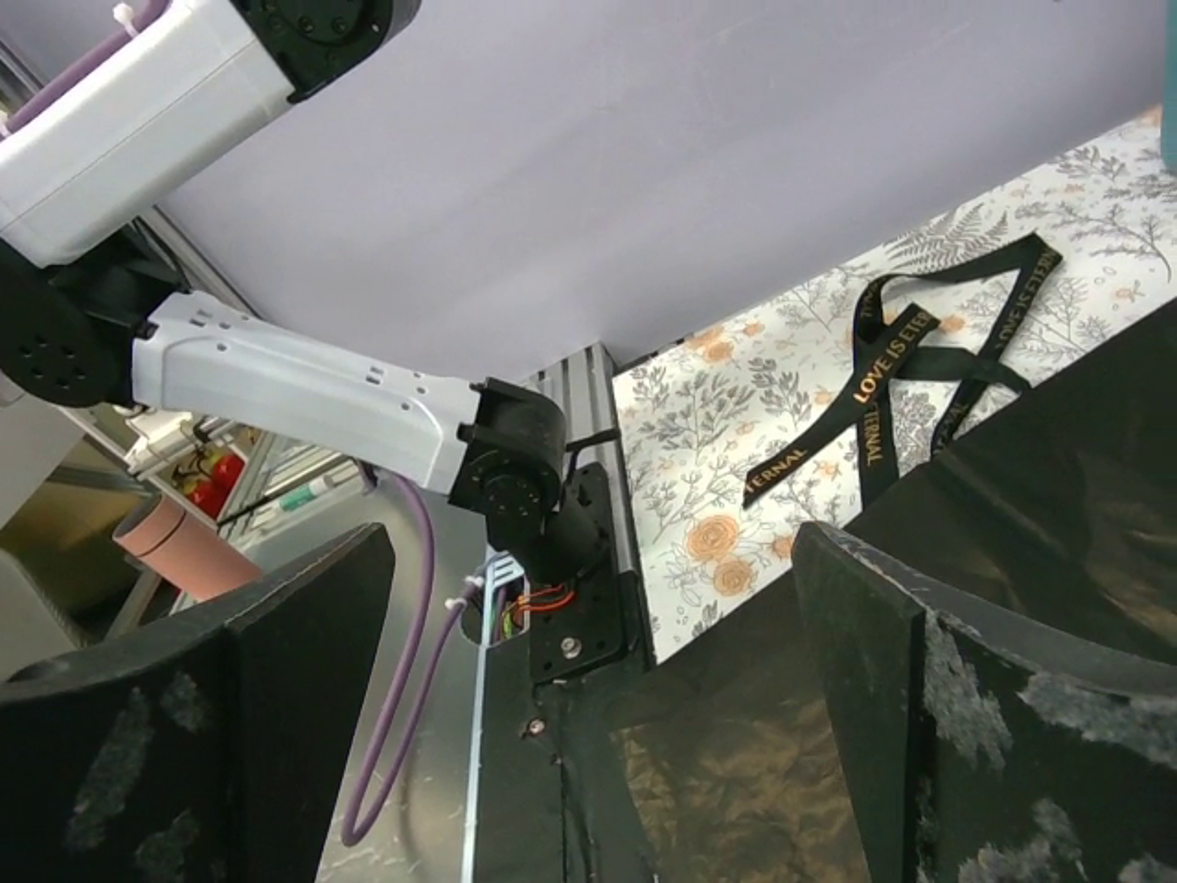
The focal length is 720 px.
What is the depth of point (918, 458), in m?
0.459
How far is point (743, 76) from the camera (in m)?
0.631
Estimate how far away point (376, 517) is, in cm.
75.3
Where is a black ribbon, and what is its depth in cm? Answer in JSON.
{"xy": [859, 405], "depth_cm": 51.3}
